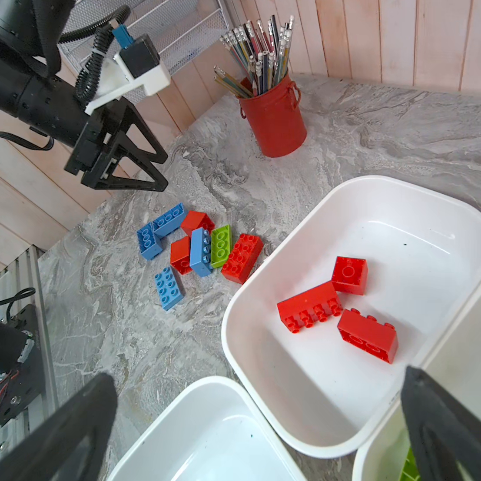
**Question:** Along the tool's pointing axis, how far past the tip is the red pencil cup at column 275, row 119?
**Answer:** Close to 438 mm.

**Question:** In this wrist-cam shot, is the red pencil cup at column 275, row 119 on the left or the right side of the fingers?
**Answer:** My answer: right.

